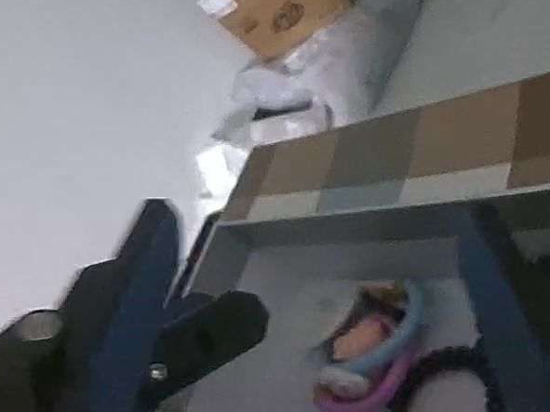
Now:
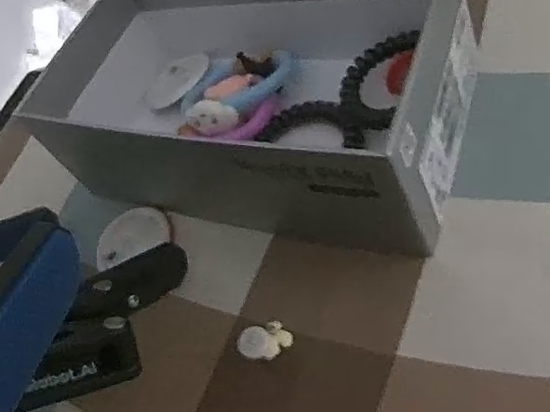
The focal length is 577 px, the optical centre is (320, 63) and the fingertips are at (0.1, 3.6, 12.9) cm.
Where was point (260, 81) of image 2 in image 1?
[392, 329]
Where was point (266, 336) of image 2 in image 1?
out of view
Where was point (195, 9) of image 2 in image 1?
[309, 247]
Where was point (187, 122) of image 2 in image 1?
[321, 382]
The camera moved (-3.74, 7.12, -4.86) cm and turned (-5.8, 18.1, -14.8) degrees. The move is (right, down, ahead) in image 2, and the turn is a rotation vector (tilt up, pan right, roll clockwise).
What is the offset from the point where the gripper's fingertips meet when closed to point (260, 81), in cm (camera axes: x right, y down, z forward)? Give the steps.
In image 1: (392, 329)
Lens distortion: too large to triangulate
Depth ~ 25.6 cm
Right of the camera = (x - centre x) * depth / focal length = (260 - 320) * 25.6 / 577 = -2.7 cm
Down from the camera = (y - centre y) * depth / focal length = (81 - 63) * 25.6 / 577 = 0.8 cm
From the fingertips = (right, down, depth) - fingertips = (-2.7, 0.8, 25.6) - (0.1, 3.6, 12.9) = (-2.8, -2.8, 12.7) cm
Would closing now pinch that exact spot? no
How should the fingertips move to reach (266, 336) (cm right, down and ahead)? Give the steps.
In image 1: out of view, so can't triangulate
Depth ~ 18.1 cm
Right of the camera ~ -1.9 cm
Down from the camera ~ 9.3 cm
From the fingertips = (right, down, depth) - fingertips = (-1.9, 9.3, 18.1) - (0.1, 3.6, 12.9) = (-2.0, 5.7, 5.2) cm
Would closing now pinch that exact spot? no
